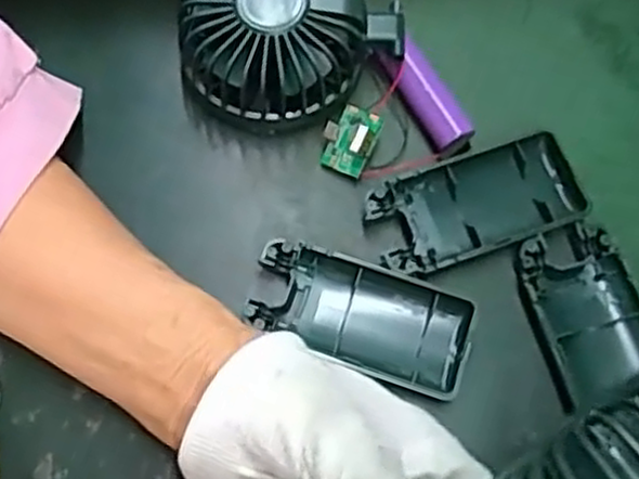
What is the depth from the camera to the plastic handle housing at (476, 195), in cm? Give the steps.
Edge pixels: (363, 222), (561, 151)
True span across the line of sight ≈ 9.4 cm
Span in the image = √((561 − 363)² + (222 − 151)²) = 210 px
Focal length ≈ 810 px
Distance from the camera = focal length × true span / span in the image = 810 × 9.4 / 210 = 36.3 cm
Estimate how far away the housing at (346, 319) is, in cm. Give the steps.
Edge pixels: (247, 299), (461, 375)
True span across the line of sight ≈ 9.8 cm
Span in the image = √((461 − 247)² + (375 − 299)²) = 227 px
Distance from the camera = focal length × true span / span in the image = 810 × 9.8 / 227 = 35.0 cm
